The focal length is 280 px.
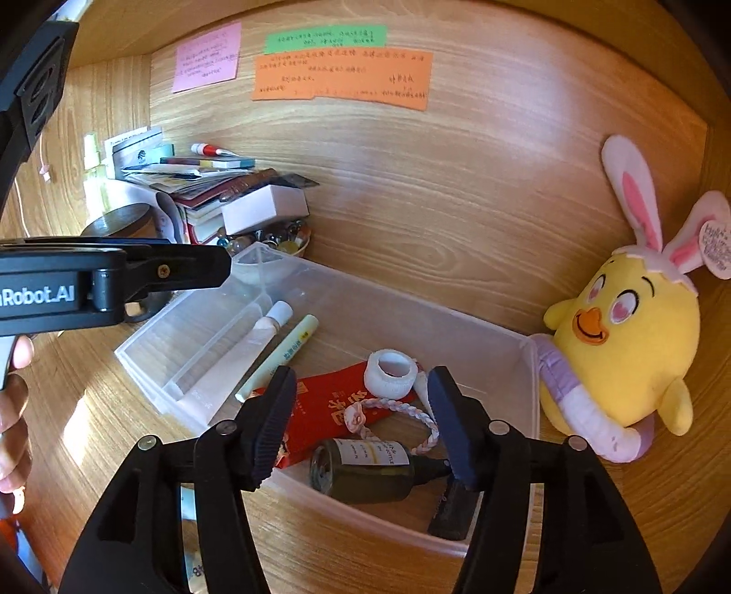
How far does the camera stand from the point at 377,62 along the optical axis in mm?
201

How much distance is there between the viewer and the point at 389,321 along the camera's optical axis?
9.20 inches

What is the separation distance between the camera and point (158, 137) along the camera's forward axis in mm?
325

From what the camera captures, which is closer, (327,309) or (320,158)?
(327,309)

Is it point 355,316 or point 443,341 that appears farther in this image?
point 355,316

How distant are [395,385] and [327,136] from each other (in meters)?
0.260

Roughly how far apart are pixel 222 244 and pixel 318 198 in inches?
4.87

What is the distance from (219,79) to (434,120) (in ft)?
0.953

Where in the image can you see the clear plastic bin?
(503, 347)

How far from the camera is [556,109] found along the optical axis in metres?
0.165

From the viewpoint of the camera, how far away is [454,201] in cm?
26.2

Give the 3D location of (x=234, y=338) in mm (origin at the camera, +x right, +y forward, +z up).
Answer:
(-118, 245, -34)

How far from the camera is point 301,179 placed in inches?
11.12

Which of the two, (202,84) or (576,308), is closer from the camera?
(576,308)

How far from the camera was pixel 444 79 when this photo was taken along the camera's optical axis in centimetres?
19.3

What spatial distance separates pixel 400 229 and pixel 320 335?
0.143m

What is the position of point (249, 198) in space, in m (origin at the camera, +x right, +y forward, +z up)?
(-0.115, 0.262, 0.108)

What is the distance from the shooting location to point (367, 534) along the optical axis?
13.9cm
